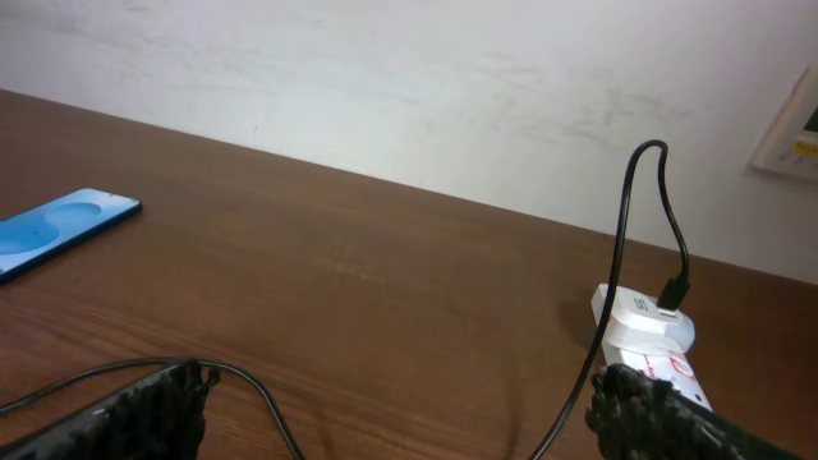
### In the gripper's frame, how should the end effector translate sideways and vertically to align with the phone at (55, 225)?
0.333 meters to the left / 0.087 meters down

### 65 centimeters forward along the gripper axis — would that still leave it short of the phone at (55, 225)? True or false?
False

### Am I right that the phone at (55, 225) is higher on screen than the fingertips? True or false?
True

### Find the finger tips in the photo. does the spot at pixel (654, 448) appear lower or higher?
Lower

